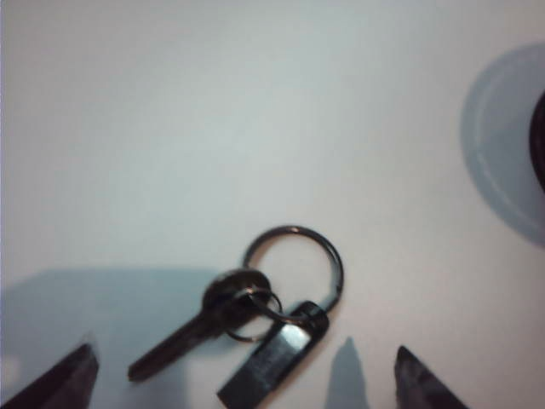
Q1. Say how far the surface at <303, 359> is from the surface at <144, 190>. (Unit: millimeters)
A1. 83

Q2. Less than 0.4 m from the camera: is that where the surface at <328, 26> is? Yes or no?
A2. yes

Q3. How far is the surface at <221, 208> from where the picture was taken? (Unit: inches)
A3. 5.7

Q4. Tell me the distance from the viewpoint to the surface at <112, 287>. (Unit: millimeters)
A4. 136

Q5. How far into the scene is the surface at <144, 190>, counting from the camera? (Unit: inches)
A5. 5.8

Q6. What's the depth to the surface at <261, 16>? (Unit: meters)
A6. 0.169

